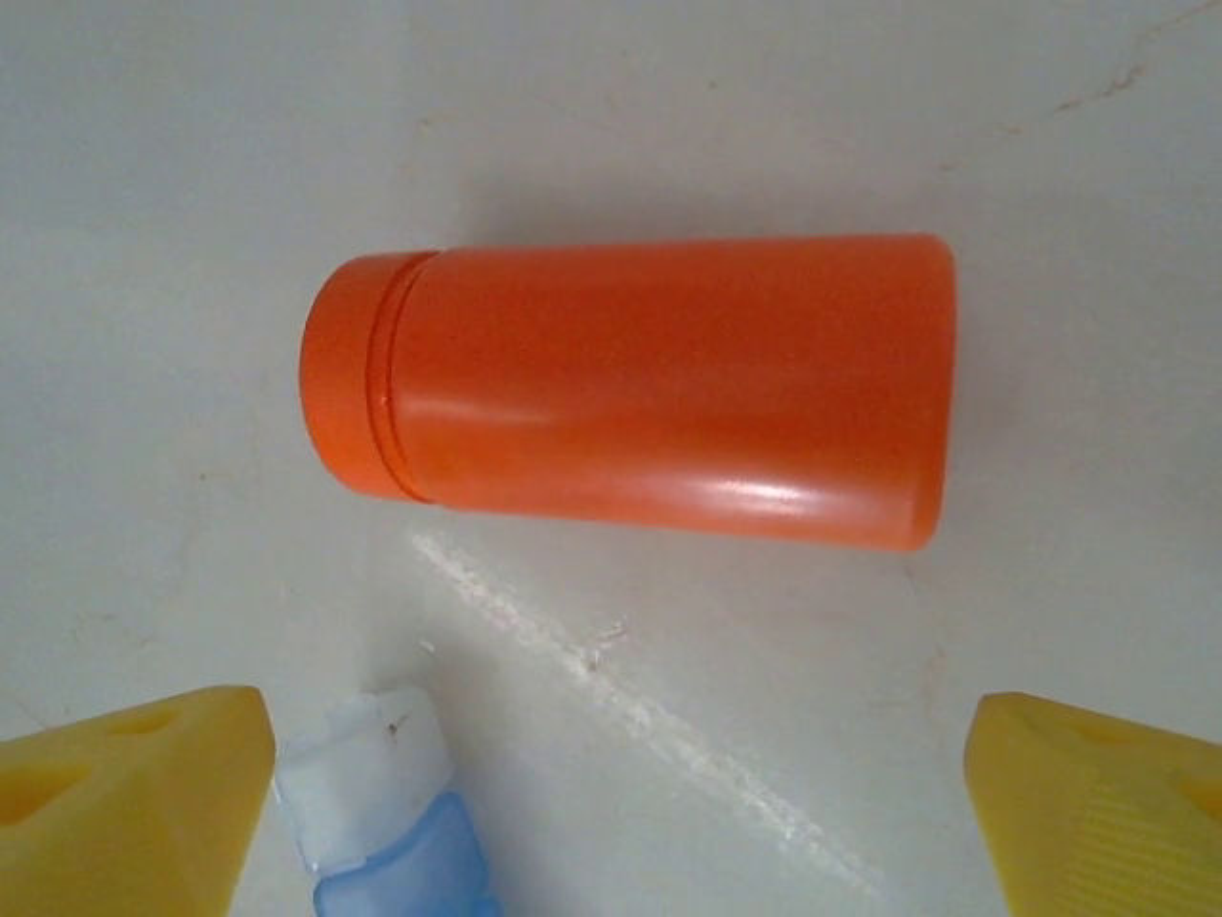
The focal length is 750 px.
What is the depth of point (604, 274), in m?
0.118
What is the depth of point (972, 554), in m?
0.147
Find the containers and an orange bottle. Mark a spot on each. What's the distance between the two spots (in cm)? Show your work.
Containers: at (382, 831), depth ≈ 16.6 cm
Orange bottle: at (632, 390), depth ≈ 11.3 cm
Gap in the image plane ≈ 10.8 cm
Depth gap = 16.6 − 11.3 = 5.3 cm
Straight-line distance = √(gap in the image plane² + depth gap²) = √(10.8² + 5.3²) = 12.0 cm
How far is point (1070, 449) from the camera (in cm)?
14.0
